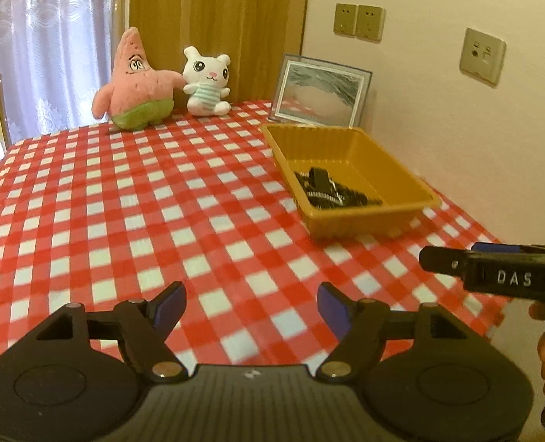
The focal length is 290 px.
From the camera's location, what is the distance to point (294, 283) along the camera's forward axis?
30.2cm

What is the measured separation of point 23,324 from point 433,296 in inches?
17.90

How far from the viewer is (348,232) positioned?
0.36 m

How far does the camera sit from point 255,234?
35.7cm

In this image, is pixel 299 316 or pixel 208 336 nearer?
pixel 208 336

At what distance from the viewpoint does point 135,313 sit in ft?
0.28

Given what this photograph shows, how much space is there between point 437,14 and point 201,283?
608 mm

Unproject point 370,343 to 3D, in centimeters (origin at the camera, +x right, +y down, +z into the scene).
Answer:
(2.8, 3.4, 7.2)

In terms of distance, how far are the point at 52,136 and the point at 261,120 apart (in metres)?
0.53

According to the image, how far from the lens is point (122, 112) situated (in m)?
0.52

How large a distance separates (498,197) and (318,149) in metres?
0.35

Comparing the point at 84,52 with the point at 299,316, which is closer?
the point at 299,316

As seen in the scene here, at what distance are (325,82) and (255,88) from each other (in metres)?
0.27

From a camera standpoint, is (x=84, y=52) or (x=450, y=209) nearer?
(x=450, y=209)

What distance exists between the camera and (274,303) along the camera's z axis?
27.9cm

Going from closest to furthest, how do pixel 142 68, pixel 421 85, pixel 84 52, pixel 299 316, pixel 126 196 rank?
pixel 299 316, pixel 126 196, pixel 421 85, pixel 142 68, pixel 84 52

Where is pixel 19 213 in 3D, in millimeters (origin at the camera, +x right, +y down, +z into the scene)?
(-388, -10, 318)

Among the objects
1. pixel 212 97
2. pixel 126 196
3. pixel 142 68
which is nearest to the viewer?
pixel 126 196

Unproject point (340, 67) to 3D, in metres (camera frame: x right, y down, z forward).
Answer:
(0.155, -0.338, 0.563)

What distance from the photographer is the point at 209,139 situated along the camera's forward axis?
566mm

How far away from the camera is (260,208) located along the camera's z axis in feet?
1.31

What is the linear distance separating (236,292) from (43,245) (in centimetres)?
25.8

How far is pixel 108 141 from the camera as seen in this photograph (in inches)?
20.76
